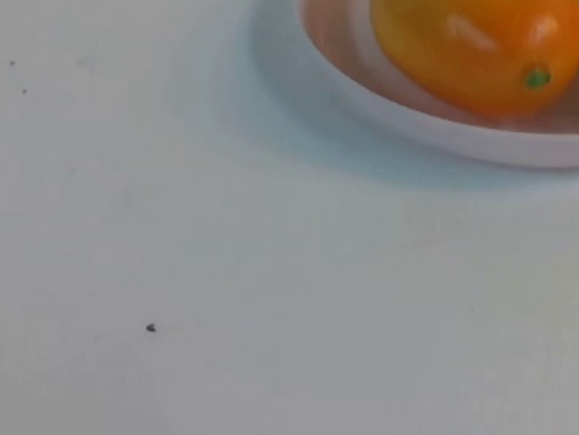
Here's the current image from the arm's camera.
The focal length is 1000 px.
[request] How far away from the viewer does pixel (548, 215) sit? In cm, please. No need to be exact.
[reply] About 30 cm.
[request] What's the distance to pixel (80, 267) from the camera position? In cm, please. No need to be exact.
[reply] About 31 cm.
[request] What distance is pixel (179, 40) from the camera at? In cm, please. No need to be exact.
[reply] About 40 cm.
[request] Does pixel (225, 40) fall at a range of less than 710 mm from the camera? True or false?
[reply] True.
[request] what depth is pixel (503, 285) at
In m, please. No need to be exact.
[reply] About 0.29 m.
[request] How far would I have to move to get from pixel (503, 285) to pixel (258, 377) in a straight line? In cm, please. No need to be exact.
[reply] About 8 cm.
